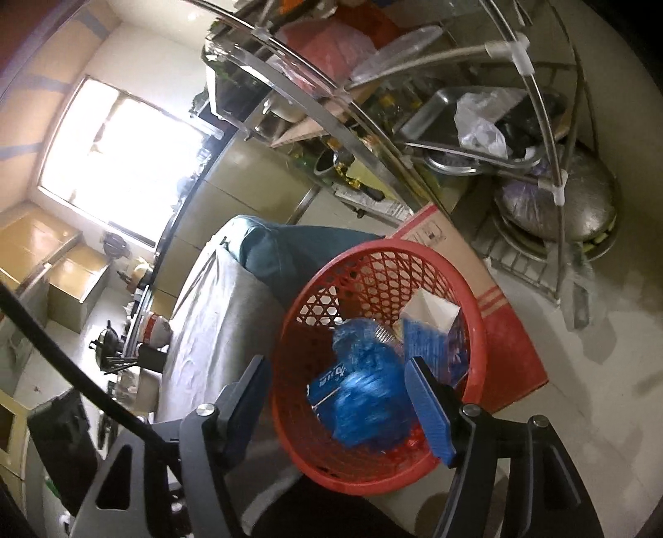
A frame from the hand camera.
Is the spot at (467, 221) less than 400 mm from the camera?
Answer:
Nope.
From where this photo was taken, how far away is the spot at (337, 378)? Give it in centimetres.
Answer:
It's about 27.1 cm away.
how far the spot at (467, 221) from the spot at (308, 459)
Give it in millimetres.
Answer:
Straight line: 728 mm.
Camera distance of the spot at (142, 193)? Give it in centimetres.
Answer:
Its depth is about 165.0 cm.
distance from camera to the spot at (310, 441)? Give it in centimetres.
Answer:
That's 23.8 cm.
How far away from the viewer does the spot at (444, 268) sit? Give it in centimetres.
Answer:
It's 18.6 cm away.
